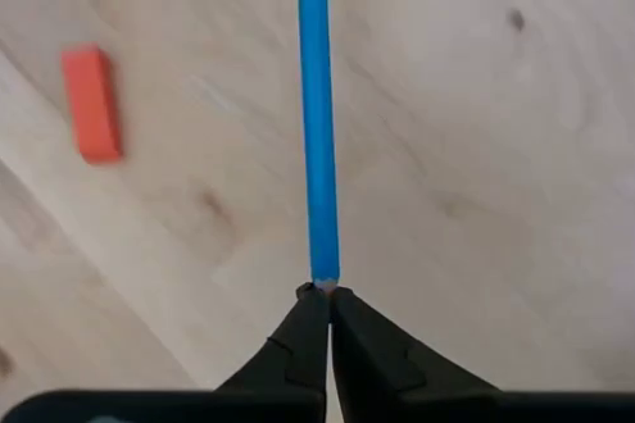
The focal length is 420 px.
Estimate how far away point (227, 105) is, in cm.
17.2
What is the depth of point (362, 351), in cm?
7.4
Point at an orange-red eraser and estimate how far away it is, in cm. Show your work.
Pixel: (86, 63)
Endpoints: (83, 46), (103, 161)
Size in pixels = sqrt((103 - 83)^2 + (161 - 46)^2) = 117 px
True size ≈ 5.0 cm
Depth = focal length * true size / size in pixels = 420 * 5.0 / 117 = 17.9 cm
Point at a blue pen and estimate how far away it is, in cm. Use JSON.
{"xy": [314, 36], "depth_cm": 10.0}
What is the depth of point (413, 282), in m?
0.16
